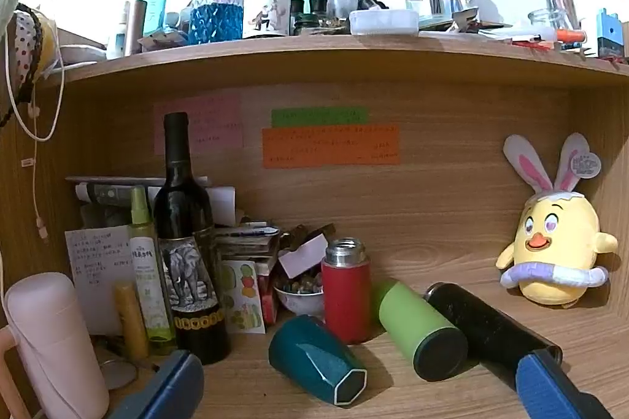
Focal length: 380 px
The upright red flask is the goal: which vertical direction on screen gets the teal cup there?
Up

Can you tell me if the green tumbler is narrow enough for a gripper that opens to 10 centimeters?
Yes

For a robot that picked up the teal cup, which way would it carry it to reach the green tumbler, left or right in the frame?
Right

